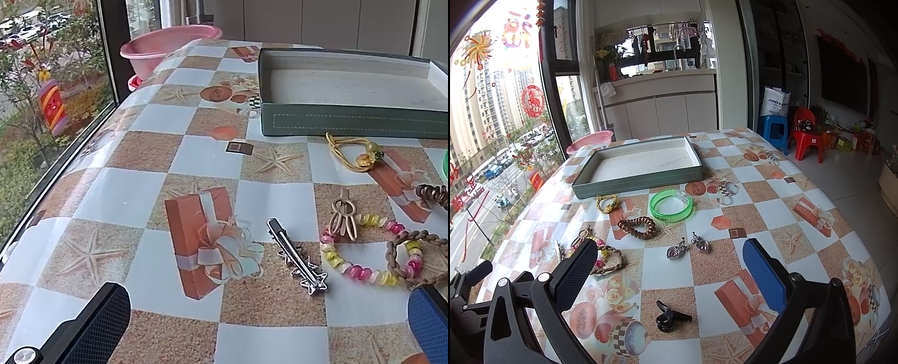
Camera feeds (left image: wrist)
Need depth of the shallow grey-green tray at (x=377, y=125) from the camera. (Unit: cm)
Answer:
Looks like 31 centimetres.
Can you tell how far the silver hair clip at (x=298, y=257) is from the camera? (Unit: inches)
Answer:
Somewhere near 8 inches.
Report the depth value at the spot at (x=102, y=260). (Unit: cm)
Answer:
21 centimetres from the camera.
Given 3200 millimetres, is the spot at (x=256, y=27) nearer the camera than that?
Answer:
yes
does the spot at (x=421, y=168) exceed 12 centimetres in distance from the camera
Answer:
yes
